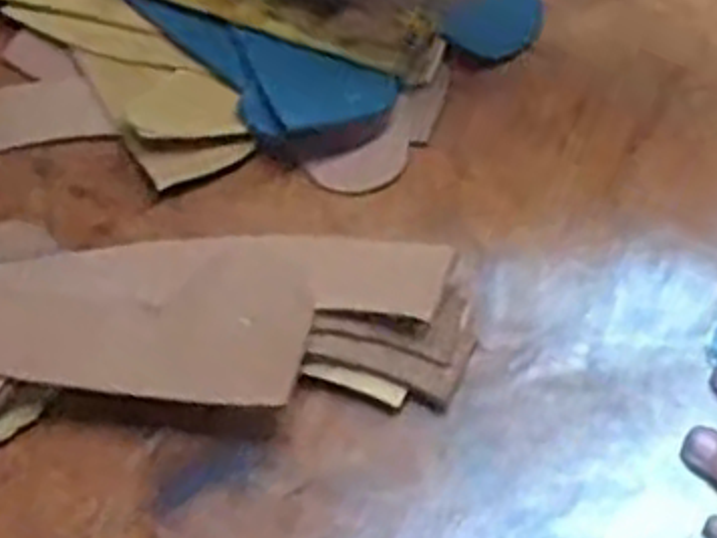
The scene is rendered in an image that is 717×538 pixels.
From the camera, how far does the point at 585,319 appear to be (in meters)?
0.489

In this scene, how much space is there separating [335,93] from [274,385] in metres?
0.140

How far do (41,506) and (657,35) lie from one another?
0.332 m

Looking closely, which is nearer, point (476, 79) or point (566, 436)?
point (566, 436)

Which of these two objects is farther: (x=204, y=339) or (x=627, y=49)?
(x=627, y=49)

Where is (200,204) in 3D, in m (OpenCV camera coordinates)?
(-0.068, -0.028, 0.529)

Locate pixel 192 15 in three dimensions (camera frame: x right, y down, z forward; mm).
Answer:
(-76, -117, 563)

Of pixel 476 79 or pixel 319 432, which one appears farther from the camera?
pixel 476 79

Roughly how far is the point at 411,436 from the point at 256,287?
0.083 metres

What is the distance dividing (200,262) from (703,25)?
255 millimetres

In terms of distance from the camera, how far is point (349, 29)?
0.546m

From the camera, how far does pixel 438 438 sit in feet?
1.554

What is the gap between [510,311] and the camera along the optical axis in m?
0.492

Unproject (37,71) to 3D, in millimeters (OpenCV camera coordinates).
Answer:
(-147, -91, 565)

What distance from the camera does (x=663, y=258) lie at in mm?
496

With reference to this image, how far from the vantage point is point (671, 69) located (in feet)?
1.775

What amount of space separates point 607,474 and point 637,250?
9.4 centimetres

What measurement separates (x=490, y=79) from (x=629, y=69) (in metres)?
0.062

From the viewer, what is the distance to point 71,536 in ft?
1.521

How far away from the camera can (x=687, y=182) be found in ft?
1.686

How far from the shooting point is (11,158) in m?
0.548
